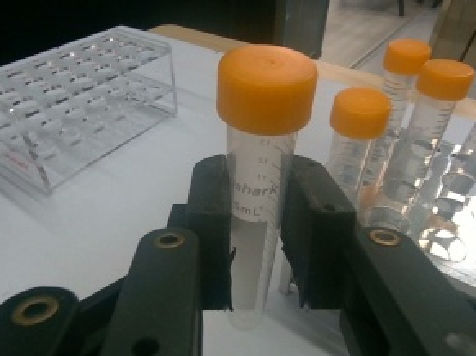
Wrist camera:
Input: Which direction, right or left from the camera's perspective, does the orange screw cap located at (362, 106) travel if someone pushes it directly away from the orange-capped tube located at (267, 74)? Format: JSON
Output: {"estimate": "right"}
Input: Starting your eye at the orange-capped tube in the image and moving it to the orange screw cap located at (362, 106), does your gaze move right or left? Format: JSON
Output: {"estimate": "right"}
